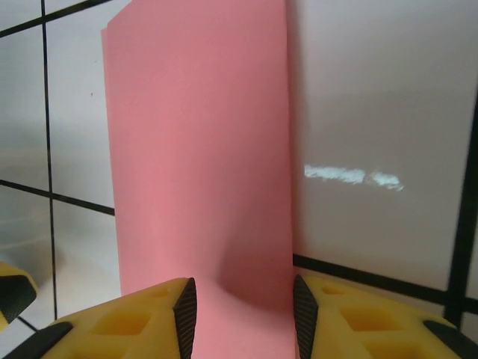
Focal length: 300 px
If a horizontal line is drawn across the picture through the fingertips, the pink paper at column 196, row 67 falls above it.
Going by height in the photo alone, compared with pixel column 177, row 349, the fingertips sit higher.
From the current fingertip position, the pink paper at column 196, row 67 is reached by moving 1.8 cm to the left, 6.2 cm up and 5.0 cm forward.
